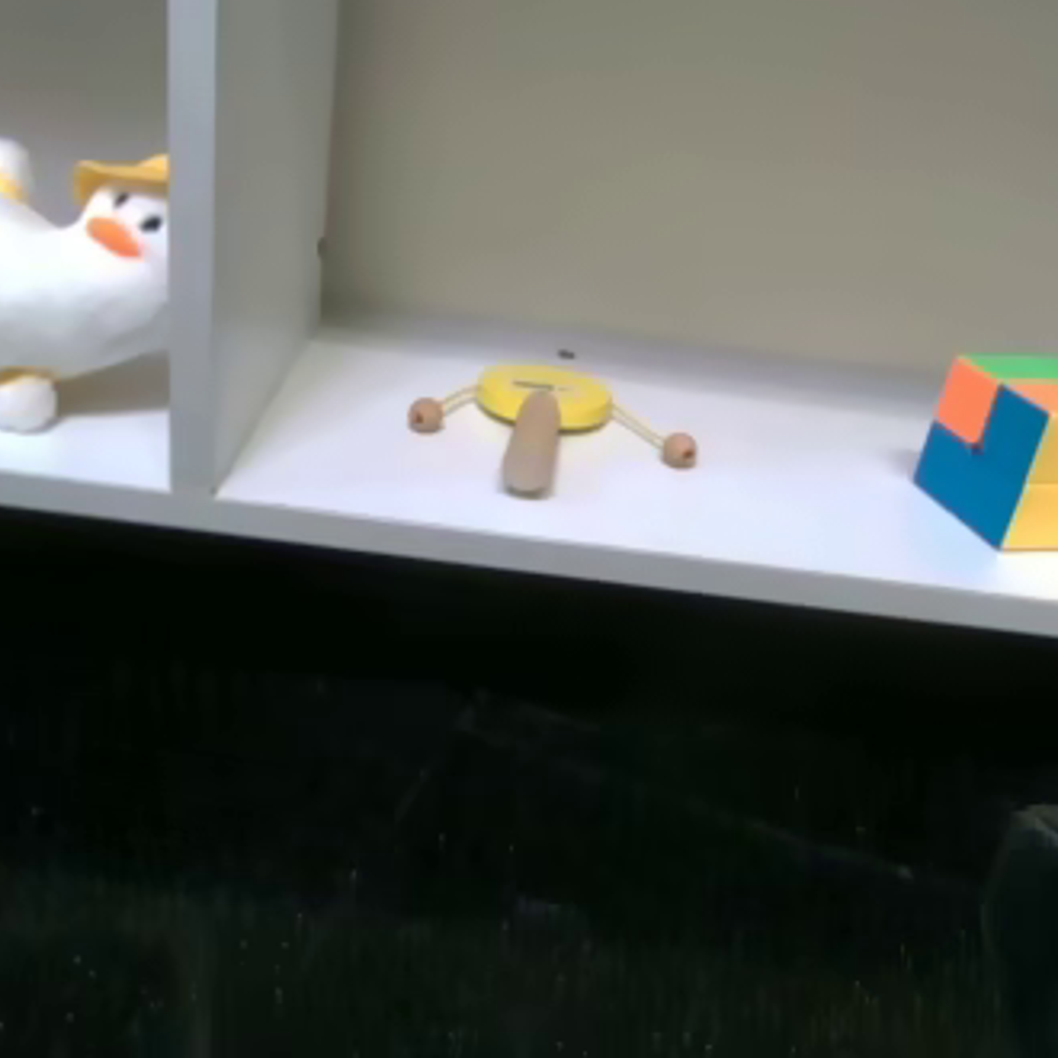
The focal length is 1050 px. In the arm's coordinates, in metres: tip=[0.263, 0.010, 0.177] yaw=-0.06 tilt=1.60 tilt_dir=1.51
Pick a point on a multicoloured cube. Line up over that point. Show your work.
Multicoloured cube: pixel (1049, 434)
Spot straight below the gripper: below the image
Offset right in the image ≈ 0.170 m
Offset up in the image ≈ 0.222 m
Image right, in the arm's axes = (cos(yaw), sin(yaw)) = (cos(-0.06), sin(-0.06)) = (0.998, -0.060)
Image up, in the arm's axes = (-sin(yaw), cos(yaw)) = (0.060, 0.998)
Move = offset right × image right + offset up × image up = 0.170 × (0.998, -0.060) + 0.222 × (0.060, 0.998) = (0.183, 0.211) m
Goal = tip + move = (0.263, 0.010) + (0.183, 0.211) = (0.446, 0.221) m
Distance to move = √(0.183² + 0.211²) = 0.279 m
Lined up already (within 0.02 m)? 0.279 ≥ 0.02, so no
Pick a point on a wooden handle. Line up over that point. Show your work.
Wooden handle: pixel (537, 431)
Spot straight below the gripper: below the image
Offset right in the image ≈ 0.017 m
Offset up in the image ≈ 0.258 m
Image right, in the arm's axes = (cos(yaw), sin(yaw)) = (cos(-0.06), sin(-0.06)) = (0.998, -0.060)
Image up, in the arm's axes = (-sin(yaw), cos(yaw)) = (0.060, 0.998)
Move = offset right × image right + offset up × image up = 0.017 × (0.998, -0.060) + 0.258 × (0.060, 0.998) = (0.032, 0.256) m
Goal = tip + move = (0.263, 0.010) + (0.032, 0.256) = (0.295, 0.266) m
Distance to move = √(0.032² + 0.256²) = 0.258 m
Lined up already (within 0.02 m)? 0.258 ≥ 0.02, so no
